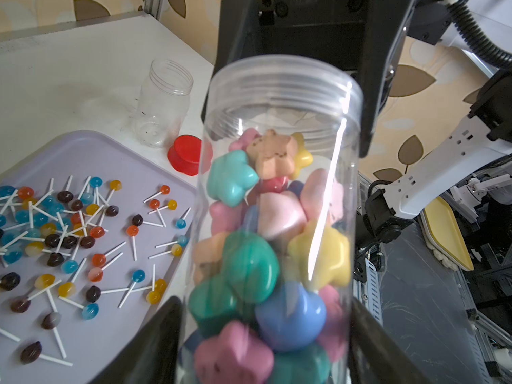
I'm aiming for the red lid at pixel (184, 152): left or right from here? left
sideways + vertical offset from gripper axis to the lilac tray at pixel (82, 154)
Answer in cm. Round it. left: 27, down: 3
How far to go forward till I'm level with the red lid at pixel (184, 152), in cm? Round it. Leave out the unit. 32
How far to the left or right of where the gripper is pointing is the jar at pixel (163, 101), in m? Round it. left: 0.15
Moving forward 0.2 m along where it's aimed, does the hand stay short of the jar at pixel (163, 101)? Yes
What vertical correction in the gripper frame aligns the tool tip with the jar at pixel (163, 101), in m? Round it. up: 0.03
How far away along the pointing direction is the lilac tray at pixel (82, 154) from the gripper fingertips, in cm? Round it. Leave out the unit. 25
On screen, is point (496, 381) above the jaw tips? No
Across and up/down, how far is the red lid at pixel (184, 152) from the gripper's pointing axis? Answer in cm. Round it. left: 14, down: 5
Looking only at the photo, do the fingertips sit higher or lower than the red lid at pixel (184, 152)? Lower
